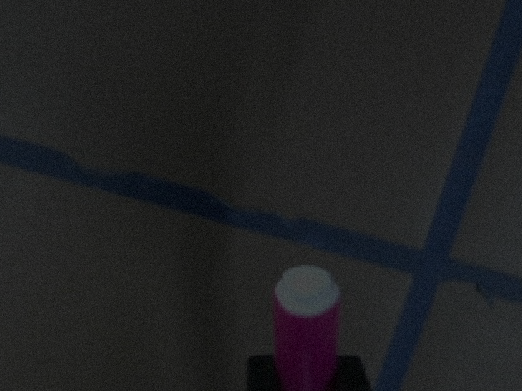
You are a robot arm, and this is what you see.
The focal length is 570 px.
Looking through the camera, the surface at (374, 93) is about 19.3 centimeters away.
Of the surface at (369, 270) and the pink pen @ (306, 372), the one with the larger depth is the surface at (369, 270).
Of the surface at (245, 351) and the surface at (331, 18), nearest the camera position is the surface at (331, 18).
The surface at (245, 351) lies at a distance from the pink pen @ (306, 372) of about 8.0 centimeters.
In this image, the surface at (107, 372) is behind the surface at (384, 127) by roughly 3.1 centimeters.
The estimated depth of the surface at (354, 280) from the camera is 21.2 centimeters.
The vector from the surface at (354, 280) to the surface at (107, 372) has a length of 10.3 centimeters.
